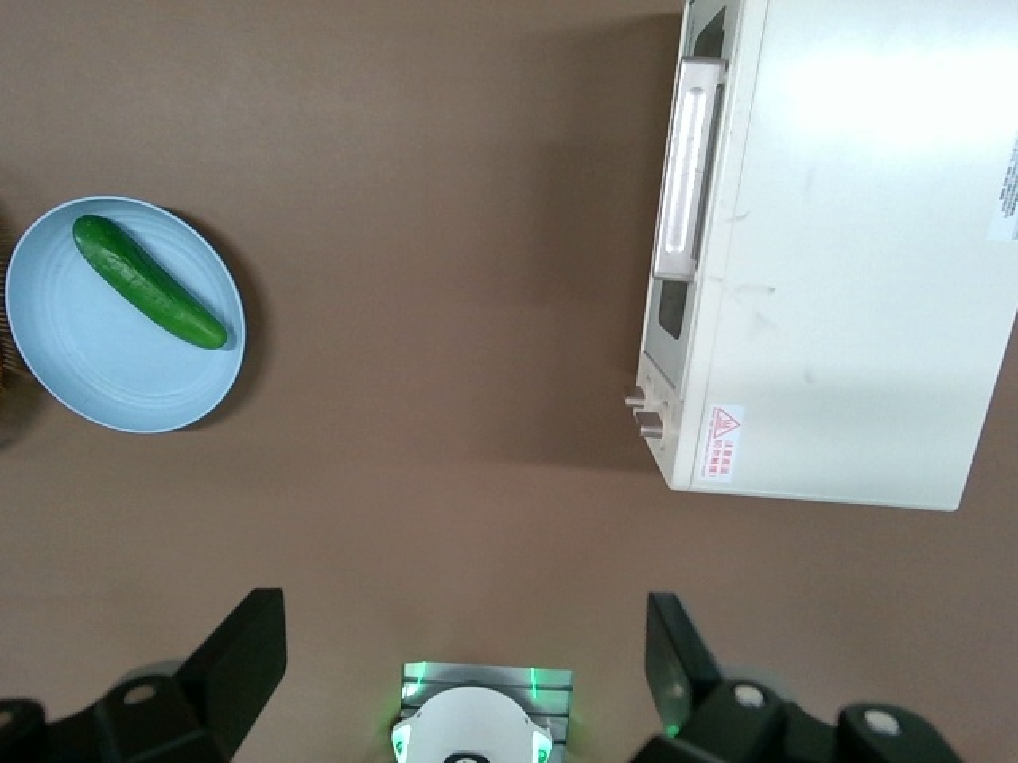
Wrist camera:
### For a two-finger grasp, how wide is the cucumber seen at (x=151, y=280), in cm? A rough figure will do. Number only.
4

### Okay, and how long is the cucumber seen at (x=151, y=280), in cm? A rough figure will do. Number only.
16

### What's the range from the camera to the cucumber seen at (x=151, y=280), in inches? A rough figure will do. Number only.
22

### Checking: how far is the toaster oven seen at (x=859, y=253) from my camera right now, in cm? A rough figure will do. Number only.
38

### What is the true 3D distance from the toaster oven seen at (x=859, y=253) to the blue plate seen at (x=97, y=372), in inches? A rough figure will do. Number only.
27

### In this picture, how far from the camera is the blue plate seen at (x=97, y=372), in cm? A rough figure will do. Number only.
61

